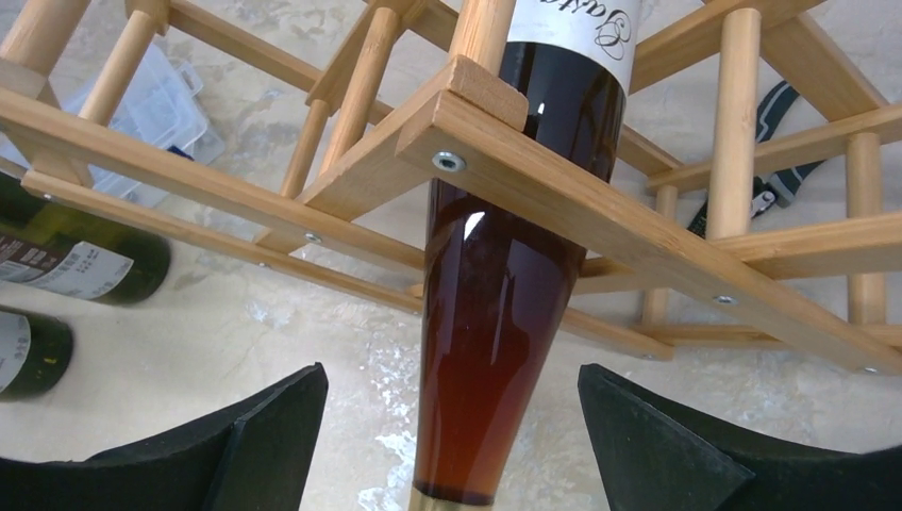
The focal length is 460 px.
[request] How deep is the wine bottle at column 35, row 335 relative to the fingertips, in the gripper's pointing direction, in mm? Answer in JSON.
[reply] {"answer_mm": 149}
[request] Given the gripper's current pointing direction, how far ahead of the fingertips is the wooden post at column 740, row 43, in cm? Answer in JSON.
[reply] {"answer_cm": 9.1}
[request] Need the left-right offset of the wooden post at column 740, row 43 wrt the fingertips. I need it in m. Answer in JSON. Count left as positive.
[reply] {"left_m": -0.106}
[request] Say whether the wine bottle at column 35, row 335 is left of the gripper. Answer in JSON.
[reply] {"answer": true}
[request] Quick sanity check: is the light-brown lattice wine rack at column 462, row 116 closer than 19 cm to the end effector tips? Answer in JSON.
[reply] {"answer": true}
